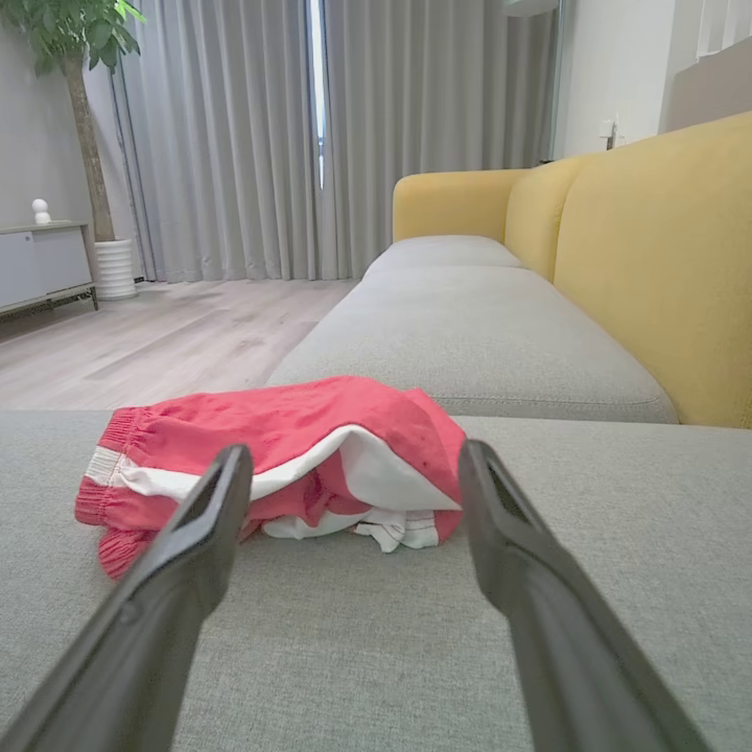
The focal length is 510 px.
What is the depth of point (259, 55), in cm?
336.3
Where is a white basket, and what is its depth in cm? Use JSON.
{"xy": [117, 288], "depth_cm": 330.9}
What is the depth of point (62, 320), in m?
2.822
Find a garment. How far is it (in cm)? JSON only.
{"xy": [353, 442], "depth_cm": 25.0}
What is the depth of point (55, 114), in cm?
309.8
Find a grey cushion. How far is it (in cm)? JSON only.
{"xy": [469, 332], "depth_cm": 79.1}
